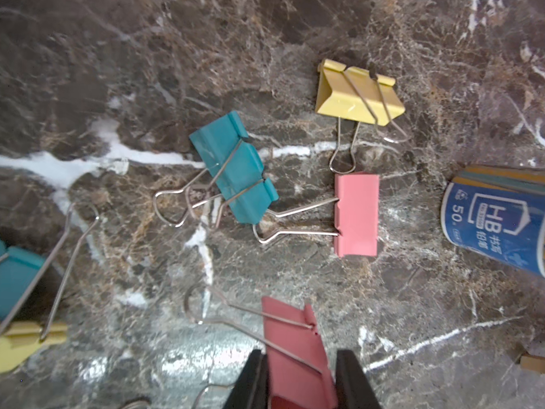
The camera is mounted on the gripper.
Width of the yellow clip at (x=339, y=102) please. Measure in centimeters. Looks like 3.0 cm.
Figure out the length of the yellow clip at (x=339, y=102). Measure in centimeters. around 5.1 cm
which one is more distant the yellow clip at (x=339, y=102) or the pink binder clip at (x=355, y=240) The pink binder clip is farther.
